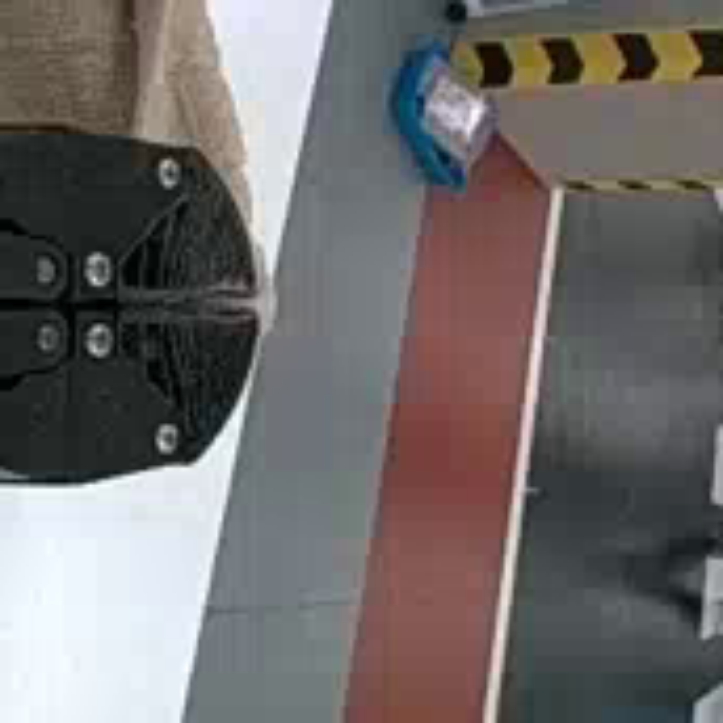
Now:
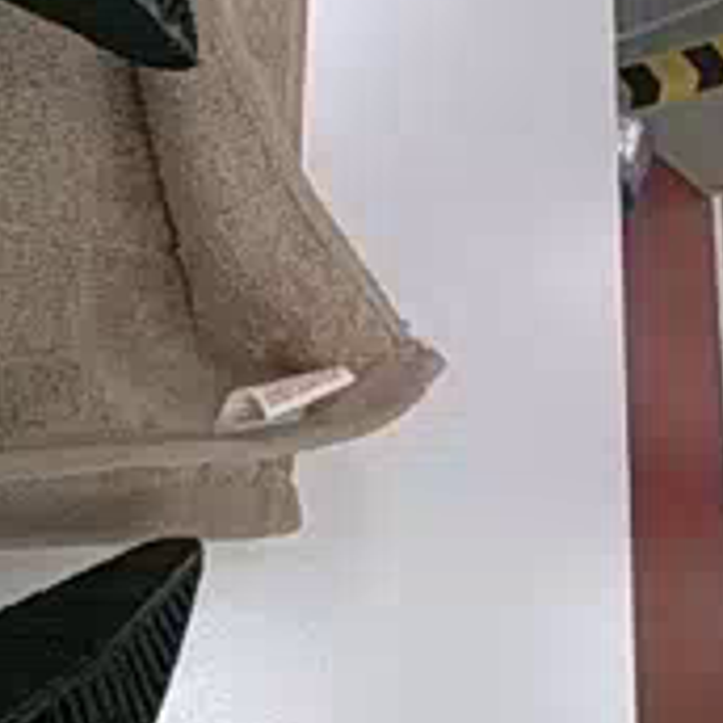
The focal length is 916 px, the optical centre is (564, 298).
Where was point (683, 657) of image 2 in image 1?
[431, 640]
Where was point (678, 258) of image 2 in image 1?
[505, 244]
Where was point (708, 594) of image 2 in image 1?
[470, 580]
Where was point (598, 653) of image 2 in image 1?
[125, 717]
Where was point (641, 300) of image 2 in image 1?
[456, 279]
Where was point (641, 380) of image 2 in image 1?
[440, 359]
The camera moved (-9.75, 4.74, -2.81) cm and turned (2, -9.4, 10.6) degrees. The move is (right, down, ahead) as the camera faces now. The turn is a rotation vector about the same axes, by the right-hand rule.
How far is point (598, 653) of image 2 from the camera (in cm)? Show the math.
Same point in image 1: (125, 717)
Lens distortion: small
With the camera's turn undone = (125, 717) rotated by (-2, 9.4, -10.6) degrees = (373, 790)
Shift in x = 373 - 598 = -225 px
Pixels from centre = 373 - 564 = -191 px
Depth = (focal length * move right - pixels from centre * move ahead) / shift = (916 * (-9.75) - (-191) * (-2.81)) / (-225) = (-8931 - 536.71) / (-225) = -9467.71 / (-225) = 42.1 cm
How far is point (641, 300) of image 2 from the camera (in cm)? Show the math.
Same point in image 1: (456, 279)
Lens distortion: small
With the camera's turn undone = (456, 279) rotated by (-2, 9.4, -10.6) degrees = (607, 317)
Shift in x = 607 - 641 = -34 px
Pixels from centre = 607 - 564 = 43 px
Depth = (focal length * move right - pixels from centre * move ahead) / shift = (916 * (-9.75) - 43 * (-2.81)) / (-34) = (-8931 - (-120.83)) / (-34) = -8810.17 / (-34) = 259.1 cm
